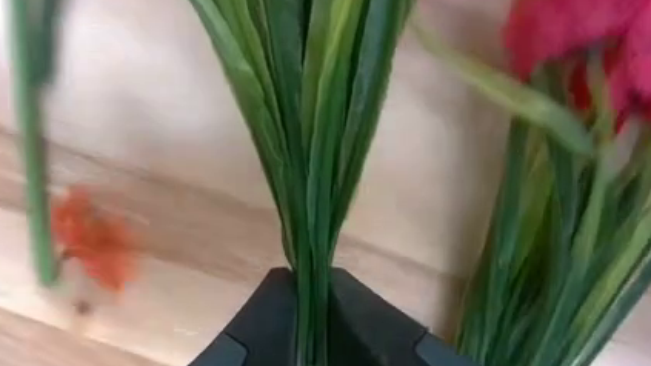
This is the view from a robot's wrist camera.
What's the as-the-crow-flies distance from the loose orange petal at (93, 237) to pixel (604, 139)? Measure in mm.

approximately 145 mm

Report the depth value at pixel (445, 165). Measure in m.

approximately 0.152 m

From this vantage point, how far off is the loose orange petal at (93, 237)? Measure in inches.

approximately 5.8 in

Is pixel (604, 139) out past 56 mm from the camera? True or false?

true

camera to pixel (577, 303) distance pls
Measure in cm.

approximately 14.6 cm

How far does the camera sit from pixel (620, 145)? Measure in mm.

approximately 137 mm

